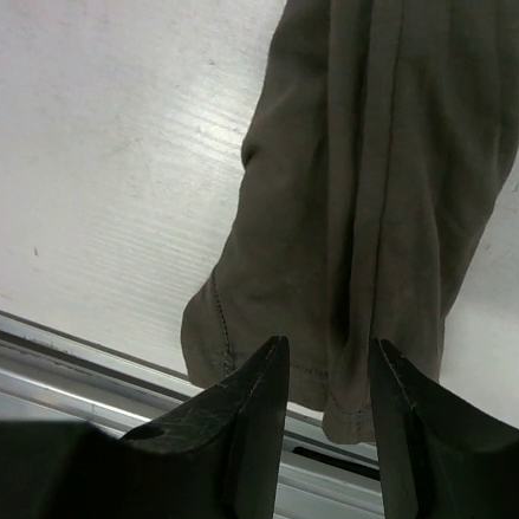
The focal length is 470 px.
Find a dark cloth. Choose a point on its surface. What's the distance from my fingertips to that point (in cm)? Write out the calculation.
Where the fingertips would meet: pixel (320, 341), depth ~ 14.9 cm
Dark cloth: pixel (394, 109), depth ~ 14.4 cm
Forward = object depth - fingertip depth = 14.4 - 14.9 = -0.5 cm
Right of the fingertips ~ 2.3 cm
Down from the fingertips ~ -7.3 cm
Straight-line distance = sqrt(forward**2 + right**2 + down**2) = sqrt((-0.5)**2 + 2.3**2 + (-7.3)**2) = 7.7 cm
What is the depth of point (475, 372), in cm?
22.3
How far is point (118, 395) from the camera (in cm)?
26.0
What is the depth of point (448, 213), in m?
0.161
